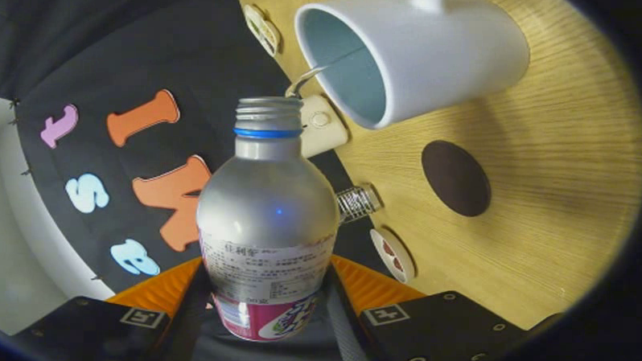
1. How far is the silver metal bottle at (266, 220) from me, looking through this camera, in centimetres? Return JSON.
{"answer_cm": 9.4}
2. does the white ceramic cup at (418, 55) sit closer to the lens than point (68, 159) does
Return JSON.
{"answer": true}
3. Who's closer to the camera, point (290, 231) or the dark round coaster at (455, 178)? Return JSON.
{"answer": "point (290, 231)"}
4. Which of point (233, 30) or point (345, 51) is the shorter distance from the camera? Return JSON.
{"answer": "point (345, 51)"}
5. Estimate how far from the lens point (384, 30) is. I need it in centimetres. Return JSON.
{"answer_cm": 9.2}
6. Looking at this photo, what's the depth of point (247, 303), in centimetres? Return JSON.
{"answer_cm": 11.0}
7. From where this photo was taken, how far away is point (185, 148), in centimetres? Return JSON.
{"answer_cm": 74.5}
